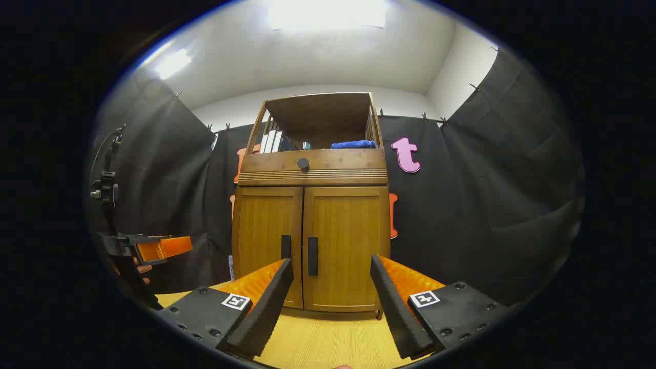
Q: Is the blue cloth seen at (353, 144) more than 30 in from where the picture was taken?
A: No
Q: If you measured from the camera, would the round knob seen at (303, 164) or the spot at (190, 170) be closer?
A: The round knob seen at (303, 164)
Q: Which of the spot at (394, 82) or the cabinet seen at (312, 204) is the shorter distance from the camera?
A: The cabinet seen at (312, 204)
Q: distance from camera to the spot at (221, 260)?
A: 38.4 in
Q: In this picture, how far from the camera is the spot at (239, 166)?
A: 44.7 in
